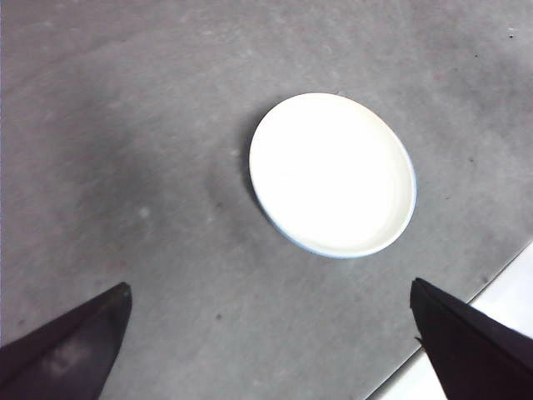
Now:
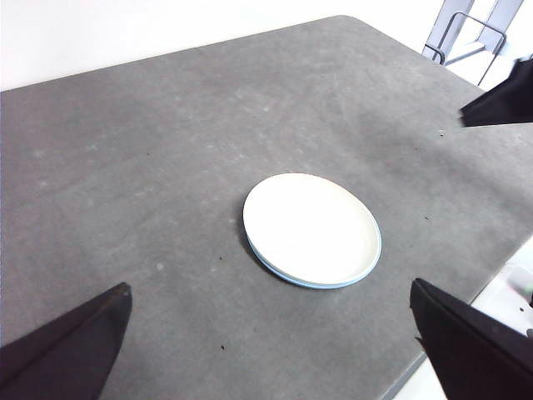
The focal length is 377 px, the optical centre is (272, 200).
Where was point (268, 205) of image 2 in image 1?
[282, 136]
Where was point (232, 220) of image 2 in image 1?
[235, 151]
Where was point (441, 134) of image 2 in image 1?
[511, 35]
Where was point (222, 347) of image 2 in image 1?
[219, 317]
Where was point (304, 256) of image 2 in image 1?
[320, 208]
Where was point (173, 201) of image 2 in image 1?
[160, 118]
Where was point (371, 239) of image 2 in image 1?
[403, 192]
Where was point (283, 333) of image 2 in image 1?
[288, 303]
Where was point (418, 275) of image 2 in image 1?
[448, 235]
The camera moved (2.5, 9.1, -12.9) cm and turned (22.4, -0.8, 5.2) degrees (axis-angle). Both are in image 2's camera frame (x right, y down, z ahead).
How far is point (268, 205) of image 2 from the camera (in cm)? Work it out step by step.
In image 1: (282, 136)
Lens distortion: small
Corrected for the turn = (282, 136) rotated by (-22.4, 0.8, -5.2) degrees = (288, 284)
Shift in y = 284 - 205 = 79 px
Pixels from centre = 284 - 200 = 84 px
Depth = (focal length · move down - pixels from centre · move ahead) / shift = (377 · 9.1 - 84 · (-12.9)) / 79 = (3430.7 - (-1083.6)) / 79 = 4514.3 / 79 = 57.1 cm
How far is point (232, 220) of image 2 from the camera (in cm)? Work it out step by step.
In image 1: (235, 151)
Lens distortion: small
Corrected for the turn = (235, 151) rotated by (-22.4, 0.8, -5.2) degrees = (242, 304)
Shift in y = 304 - 220 = 84 px
Pixels from centre = 304 - 200 = 104 px
Depth = (focal length · move down - pixels from centre · move ahead) / shift = (377 · 9.1 - 104 · (-12.9)) / 84 = (3430.7 - (-1341.6)) / 84 = 4772.3 / 84 = 56.8 cm
